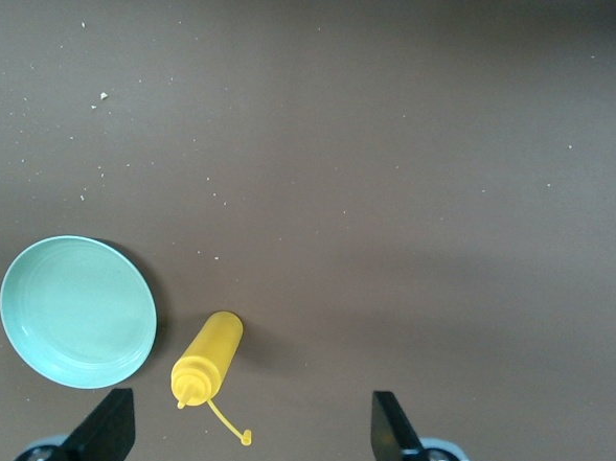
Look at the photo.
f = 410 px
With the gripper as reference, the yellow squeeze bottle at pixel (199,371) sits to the left.
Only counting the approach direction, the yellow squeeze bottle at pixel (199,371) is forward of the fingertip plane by 20.1 cm.
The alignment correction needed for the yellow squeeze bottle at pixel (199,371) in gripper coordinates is 6.5 cm left and 7.3 cm down.
